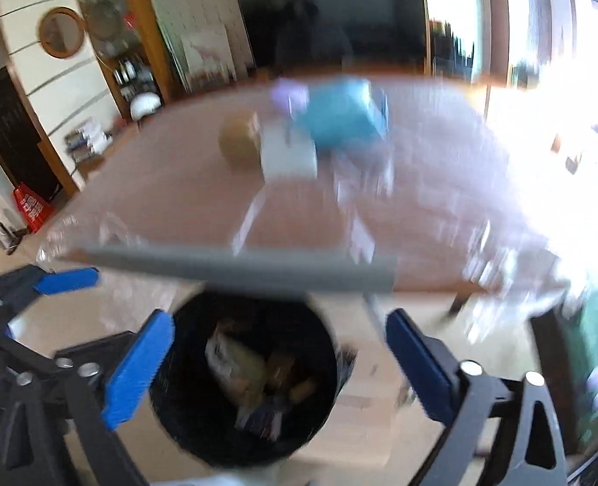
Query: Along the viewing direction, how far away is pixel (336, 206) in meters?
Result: 0.241
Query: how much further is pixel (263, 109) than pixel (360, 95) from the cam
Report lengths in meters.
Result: 0.171
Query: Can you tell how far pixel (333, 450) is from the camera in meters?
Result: 0.372
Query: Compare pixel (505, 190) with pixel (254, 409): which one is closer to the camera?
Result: pixel (505, 190)
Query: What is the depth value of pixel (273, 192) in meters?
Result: 0.265
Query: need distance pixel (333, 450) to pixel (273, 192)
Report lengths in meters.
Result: 0.446
